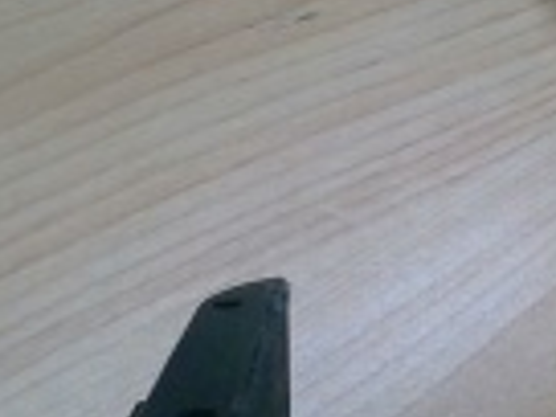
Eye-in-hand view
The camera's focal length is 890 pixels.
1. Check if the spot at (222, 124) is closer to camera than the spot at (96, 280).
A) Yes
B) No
B)
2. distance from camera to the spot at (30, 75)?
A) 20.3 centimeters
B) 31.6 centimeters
A)
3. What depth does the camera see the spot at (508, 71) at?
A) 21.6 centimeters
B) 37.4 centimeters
A)
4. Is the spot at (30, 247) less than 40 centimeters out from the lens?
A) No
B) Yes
B)
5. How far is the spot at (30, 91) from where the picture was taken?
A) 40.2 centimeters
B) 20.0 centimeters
B)
